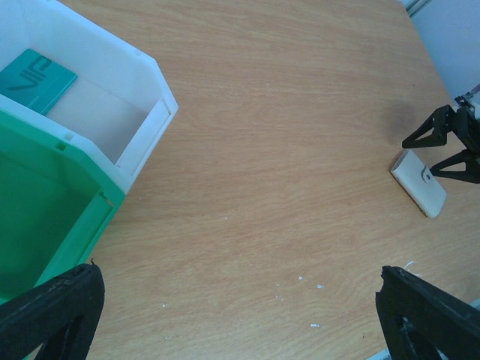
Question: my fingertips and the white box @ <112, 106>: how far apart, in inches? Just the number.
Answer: 11.9

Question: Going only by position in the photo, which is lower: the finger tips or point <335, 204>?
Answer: the finger tips

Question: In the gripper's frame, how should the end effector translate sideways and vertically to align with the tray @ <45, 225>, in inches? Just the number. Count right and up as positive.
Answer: -7.1, -3.3

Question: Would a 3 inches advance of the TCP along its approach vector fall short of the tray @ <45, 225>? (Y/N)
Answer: Y

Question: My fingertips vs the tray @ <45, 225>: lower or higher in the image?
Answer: lower

